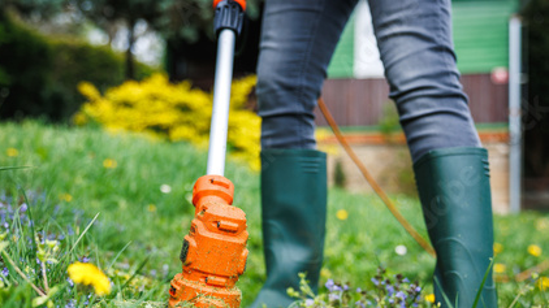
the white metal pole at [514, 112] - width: 0.07 metres
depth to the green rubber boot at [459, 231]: 1.19 metres
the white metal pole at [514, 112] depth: 4.95 metres
